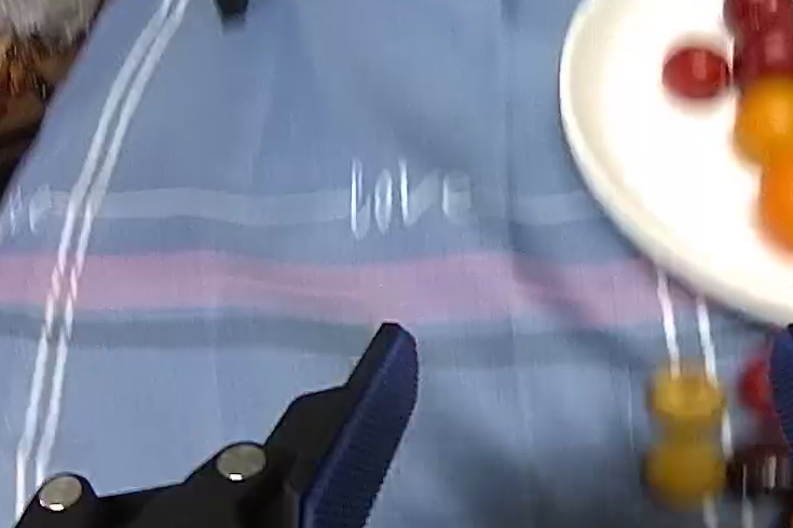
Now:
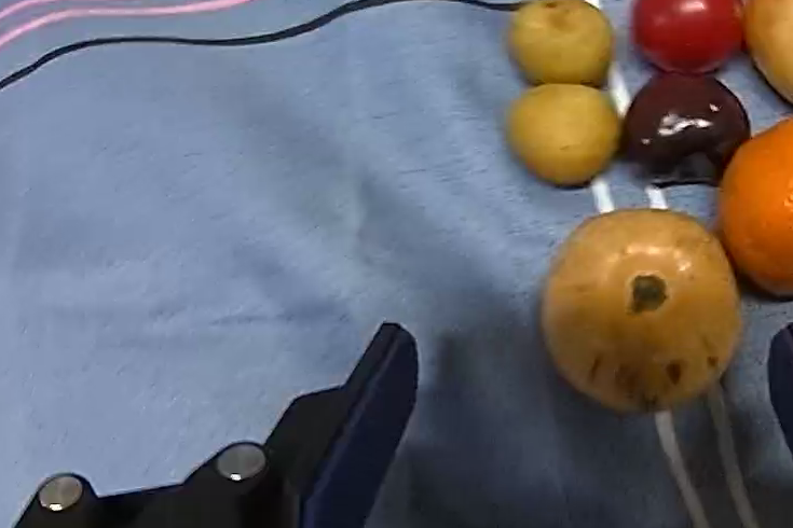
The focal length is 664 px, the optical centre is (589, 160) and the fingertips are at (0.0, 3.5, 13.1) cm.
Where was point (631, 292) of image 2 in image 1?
out of view
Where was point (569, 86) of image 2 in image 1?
[691, 442]
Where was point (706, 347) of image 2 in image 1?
out of view
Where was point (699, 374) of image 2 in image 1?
out of view
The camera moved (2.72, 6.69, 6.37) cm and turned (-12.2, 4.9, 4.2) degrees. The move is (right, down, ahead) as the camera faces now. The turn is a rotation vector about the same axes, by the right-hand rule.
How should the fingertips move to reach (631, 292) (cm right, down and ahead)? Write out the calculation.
Match in image 1: out of view, so can't triangulate
Depth by eye ~ 13.4 cm
Right of the camera = (x - centre x) * depth / focal length = (631 - 589) * 13.4 / 664 = 0.8 cm
Down from the camera = (y - centre y) * depth / focal length = (292 - 160) * 13.4 / 664 = 2.7 cm
From the fingertips = (right, down, depth) - fingertips = (0.8, 2.7, 13.4) - (0.0, 3.5, 13.1) = (0.8, -0.8, 0.3) cm
Is that point where the fingertips would close? maybe
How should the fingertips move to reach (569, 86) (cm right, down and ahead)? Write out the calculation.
Match in image 1: (691, 442)
Lens distortion: too large to triangulate
Depth by eye ~ 16.6 cm
Right of the camera = (x - centre x) * depth / focal length = (569 - 589) * 16.6 / 664 = -0.5 cm
Down from the camera = (y - centre y) * depth / focal length = (86 - 160) * 16.6 / 664 = -1.9 cm
From the fingertips = (right, down, depth) - fingertips = (-0.5, -1.9, 16.6) - (0.0, 3.5, 13.1) = (-0.5, -5.4, 3.5) cm
Is that point where the fingertips would close? no
